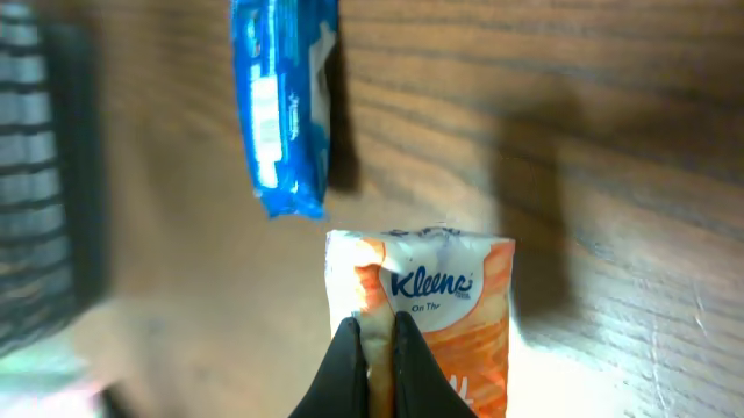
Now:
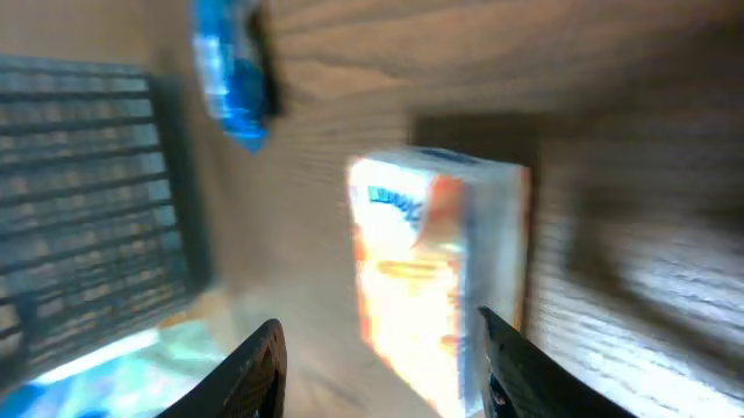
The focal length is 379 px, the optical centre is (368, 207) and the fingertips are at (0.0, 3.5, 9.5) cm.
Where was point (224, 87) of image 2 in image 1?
[281, 151]
